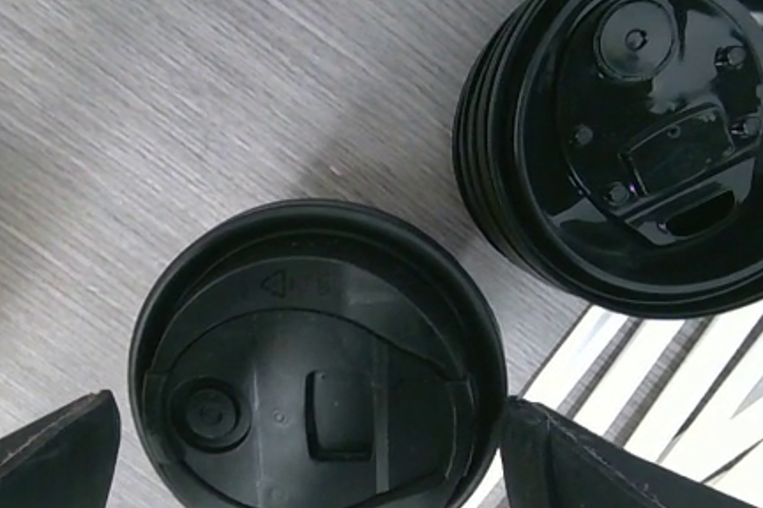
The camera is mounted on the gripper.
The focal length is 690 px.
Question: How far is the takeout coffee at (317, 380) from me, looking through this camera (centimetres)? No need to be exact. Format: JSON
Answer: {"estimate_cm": 14}

